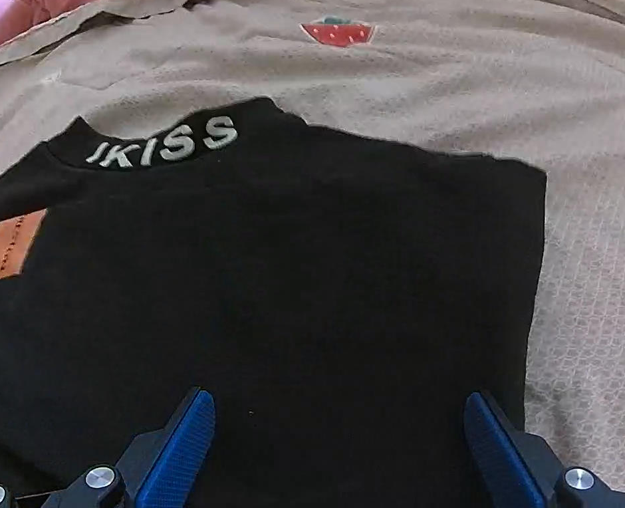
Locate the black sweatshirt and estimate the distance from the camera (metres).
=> <310, 252>, 0.152 metres
